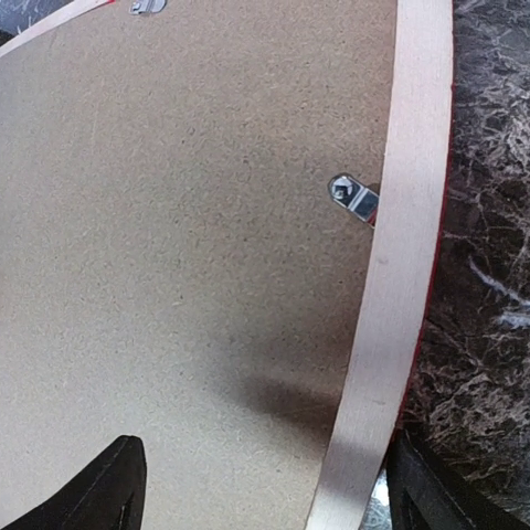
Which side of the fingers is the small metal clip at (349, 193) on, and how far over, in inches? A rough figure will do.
right: 1
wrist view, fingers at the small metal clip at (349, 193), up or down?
up
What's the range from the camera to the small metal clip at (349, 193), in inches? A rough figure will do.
4
